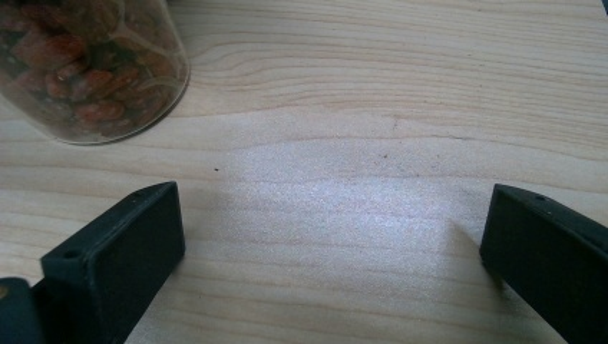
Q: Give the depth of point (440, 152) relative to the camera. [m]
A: 0.150 metres
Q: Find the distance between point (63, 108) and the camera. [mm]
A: 131 millimetres
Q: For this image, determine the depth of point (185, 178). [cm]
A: 14.4 centimetres
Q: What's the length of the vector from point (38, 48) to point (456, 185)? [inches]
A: 6.9 inches
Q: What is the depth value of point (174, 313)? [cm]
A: 11.5 centimetres
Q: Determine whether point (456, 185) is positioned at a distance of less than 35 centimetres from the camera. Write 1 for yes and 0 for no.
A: 1
